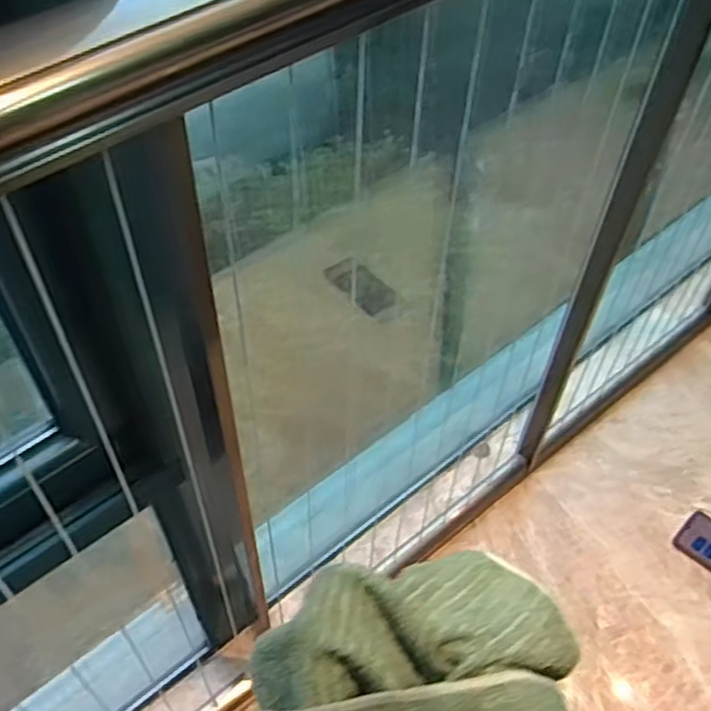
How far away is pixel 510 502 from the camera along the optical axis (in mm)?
1151

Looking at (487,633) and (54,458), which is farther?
(54,458)

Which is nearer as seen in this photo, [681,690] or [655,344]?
[681,690]

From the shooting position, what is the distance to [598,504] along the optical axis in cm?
116.7

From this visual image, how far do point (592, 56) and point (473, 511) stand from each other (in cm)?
121.5

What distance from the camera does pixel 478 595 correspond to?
41.4 centimetres

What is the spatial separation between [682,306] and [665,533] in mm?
389

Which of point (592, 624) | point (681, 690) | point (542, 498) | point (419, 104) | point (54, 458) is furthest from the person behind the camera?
point (419, 104)

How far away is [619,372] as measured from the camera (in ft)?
4.017

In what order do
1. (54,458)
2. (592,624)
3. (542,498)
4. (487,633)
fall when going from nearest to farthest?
(487,633) → (54,458) → (592,624) → (542,498)

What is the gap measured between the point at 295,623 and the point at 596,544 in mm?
828

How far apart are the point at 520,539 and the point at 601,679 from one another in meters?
0.217

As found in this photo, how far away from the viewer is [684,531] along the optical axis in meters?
1.121

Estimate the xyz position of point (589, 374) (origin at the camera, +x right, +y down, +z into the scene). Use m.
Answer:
(0.361, 0.031, 1.177)

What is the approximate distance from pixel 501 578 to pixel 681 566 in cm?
78.7

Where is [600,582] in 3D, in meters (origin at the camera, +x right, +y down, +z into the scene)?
(0.355, 0.333, 1.099)

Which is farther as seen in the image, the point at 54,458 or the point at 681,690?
the point at 681,690

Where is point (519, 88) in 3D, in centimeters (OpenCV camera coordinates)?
(41.5, -68.2, 195.9)

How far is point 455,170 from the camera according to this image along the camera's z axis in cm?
208.8

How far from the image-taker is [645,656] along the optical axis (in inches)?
39.16

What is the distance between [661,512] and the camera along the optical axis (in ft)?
3.794

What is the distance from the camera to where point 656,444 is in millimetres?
1236

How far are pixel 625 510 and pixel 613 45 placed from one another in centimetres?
112.4
